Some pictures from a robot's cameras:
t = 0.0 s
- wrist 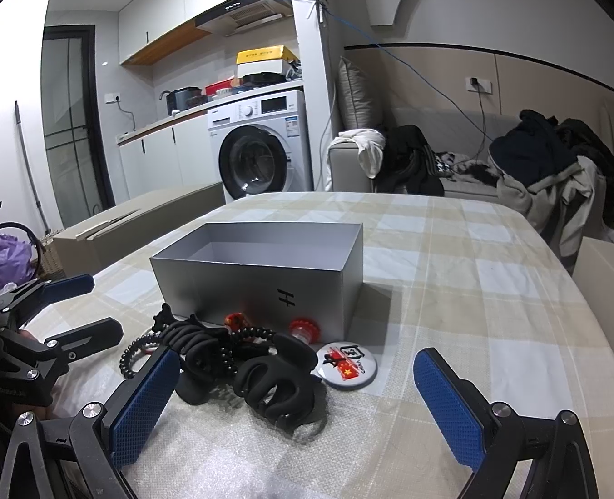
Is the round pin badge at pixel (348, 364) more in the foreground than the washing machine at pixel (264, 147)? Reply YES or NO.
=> YES
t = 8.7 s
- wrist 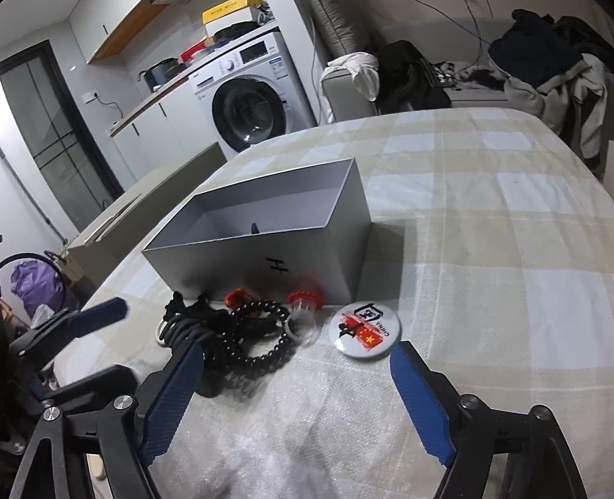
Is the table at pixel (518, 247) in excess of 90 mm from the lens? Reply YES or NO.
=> YES
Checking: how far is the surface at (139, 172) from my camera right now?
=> 2034 mm
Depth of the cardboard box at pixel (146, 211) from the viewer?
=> 516 mm
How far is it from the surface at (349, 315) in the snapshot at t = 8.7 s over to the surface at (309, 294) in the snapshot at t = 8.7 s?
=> 30 mm
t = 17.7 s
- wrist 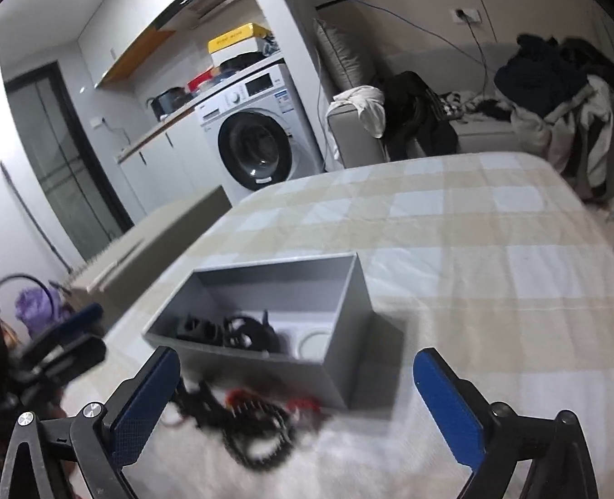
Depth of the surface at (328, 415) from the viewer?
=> 168 mm
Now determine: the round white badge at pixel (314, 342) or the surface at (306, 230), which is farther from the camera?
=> the surface at (306, 230)
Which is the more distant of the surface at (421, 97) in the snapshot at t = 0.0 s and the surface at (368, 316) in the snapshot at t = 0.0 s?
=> the surface at (421, 97) in the snapshot at t = 0.0 s
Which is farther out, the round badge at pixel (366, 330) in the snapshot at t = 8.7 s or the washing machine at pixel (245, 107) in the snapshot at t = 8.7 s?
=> the washing machine
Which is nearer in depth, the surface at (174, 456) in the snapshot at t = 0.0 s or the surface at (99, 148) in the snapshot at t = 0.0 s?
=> the surface at (174, 456) in the snapshot at t = 0.0 s
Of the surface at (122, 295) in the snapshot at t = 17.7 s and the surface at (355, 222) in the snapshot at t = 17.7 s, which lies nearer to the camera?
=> the surface at (355, 222) in the snapshot at t = 17.7 s
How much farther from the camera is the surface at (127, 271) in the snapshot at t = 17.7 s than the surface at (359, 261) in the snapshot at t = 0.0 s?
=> 227 mm
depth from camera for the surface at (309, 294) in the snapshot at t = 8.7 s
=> 180 mm
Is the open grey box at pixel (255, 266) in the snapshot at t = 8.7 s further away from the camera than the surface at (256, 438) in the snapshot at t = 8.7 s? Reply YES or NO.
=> YES
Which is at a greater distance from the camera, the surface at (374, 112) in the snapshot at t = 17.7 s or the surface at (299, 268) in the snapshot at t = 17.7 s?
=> the surface at (374, 112) in the snapshot at t = 17.7 s
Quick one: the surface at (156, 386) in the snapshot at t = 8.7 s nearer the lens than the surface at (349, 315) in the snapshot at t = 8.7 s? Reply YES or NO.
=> YES
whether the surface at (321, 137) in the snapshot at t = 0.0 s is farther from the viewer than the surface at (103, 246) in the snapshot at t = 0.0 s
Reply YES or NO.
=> YES
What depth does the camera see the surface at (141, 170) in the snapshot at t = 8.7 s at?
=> 2019 mm
